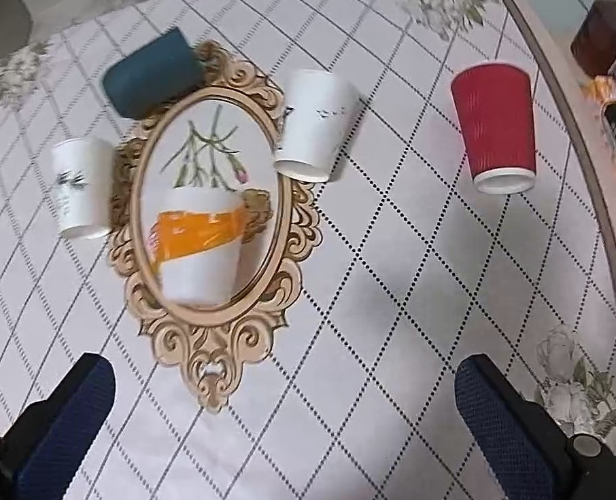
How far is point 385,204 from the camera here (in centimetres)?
39.4

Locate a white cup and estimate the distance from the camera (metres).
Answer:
(315, 127), 0.357 metres

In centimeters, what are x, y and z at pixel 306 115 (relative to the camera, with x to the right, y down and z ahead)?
(-0.1, -11.9, 35.7)

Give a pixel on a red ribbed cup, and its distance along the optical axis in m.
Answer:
[493, 127], 0.343 m

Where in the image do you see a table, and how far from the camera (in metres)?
(349, 317), 0.365 metres

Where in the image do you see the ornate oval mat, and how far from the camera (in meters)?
(213, 371), 0.357 meters

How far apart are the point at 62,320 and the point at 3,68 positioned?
457 millimetres

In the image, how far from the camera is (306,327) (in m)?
0.36

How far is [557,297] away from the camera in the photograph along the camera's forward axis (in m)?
0.36

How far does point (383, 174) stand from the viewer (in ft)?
1.32

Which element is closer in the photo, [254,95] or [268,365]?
[268,365]

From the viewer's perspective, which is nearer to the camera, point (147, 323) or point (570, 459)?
point (570, 459)

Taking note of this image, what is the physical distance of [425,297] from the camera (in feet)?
1.20

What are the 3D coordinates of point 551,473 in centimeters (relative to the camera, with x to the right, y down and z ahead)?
(5.1, 4.6, 6.7)

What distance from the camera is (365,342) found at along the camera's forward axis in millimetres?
358

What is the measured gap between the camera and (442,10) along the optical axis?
0.47 metres

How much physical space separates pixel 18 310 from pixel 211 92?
0.34 meters

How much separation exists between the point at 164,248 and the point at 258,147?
0.15 m

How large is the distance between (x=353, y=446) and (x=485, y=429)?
26.2cm

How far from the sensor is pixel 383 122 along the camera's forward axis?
16.55 inches

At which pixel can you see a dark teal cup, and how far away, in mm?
(151,73), 392 mm

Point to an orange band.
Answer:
(198,244)
